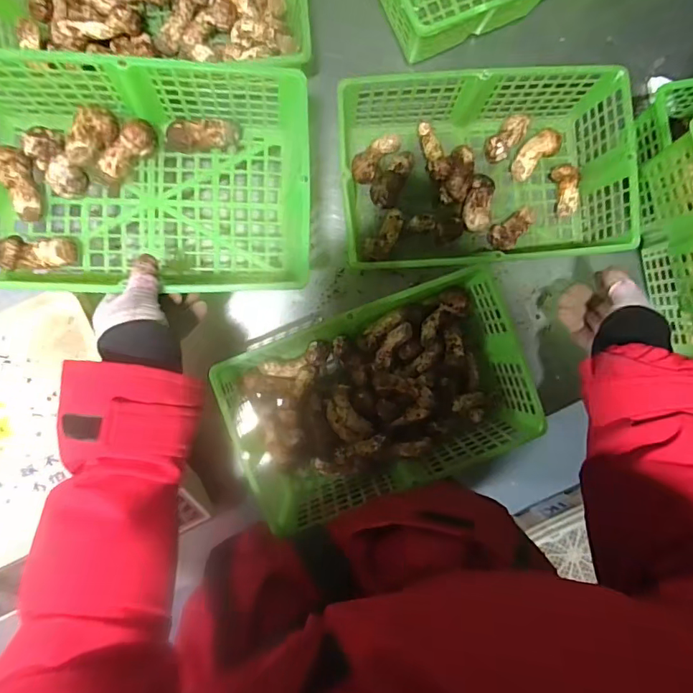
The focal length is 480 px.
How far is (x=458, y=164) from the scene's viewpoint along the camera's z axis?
24.10 inches

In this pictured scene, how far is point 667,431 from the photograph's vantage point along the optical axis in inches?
15.82

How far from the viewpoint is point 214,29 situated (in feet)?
2.014

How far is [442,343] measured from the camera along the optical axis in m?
0.607

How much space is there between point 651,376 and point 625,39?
54.6cm

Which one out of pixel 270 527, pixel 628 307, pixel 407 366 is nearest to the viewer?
pixel 628 307

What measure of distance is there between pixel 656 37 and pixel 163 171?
708 mm

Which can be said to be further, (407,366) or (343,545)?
(407,366)

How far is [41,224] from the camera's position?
53.0 centimetres

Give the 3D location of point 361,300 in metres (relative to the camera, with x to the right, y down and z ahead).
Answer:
(0.020, -0.061, 0.641)

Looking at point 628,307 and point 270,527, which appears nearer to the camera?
point 628,307

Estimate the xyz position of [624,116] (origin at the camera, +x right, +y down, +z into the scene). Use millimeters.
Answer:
(331, -274, 574)

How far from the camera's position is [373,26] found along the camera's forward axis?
667 millimetres

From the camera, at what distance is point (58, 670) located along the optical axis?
0.935 ft

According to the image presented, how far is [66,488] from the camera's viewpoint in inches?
13.30

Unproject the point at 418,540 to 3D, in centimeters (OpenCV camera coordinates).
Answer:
(6.0, 16.2, 40.3)

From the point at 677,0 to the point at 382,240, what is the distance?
1.865 ft

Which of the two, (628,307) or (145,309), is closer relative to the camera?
(145,309)

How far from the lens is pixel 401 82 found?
0.564 metres

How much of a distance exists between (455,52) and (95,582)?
0.735 m

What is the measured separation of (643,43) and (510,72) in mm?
283

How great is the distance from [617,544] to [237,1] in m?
0.746

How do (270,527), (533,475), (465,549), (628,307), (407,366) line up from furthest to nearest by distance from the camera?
(533,475) > (407,366) > (270,527) > (628,307) > (465,549)
